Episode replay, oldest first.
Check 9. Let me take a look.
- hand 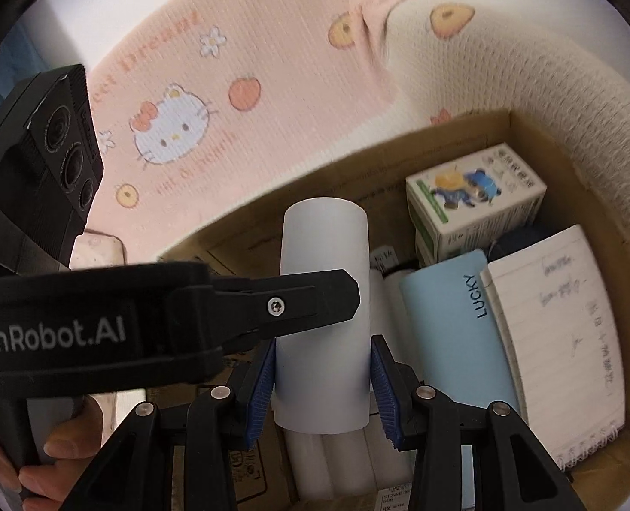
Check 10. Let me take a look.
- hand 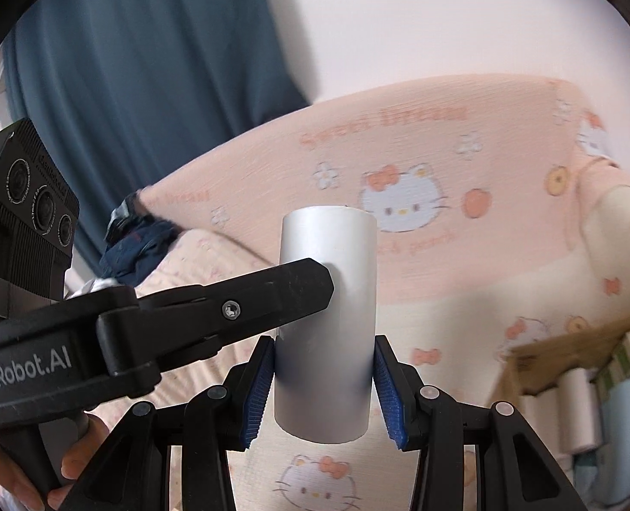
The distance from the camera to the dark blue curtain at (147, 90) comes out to 532 millimeters.
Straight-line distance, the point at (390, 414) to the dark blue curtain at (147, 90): 864 millimeters.
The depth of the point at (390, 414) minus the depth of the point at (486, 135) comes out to -331 millimeters.
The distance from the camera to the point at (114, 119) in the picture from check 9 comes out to 358 millimeters.
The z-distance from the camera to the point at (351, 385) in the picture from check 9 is 101 millimeters.
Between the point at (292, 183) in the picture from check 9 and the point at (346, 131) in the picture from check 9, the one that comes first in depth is the point at (292, 183) in the picture from check 9.
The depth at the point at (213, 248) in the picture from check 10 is 675 millimeters.
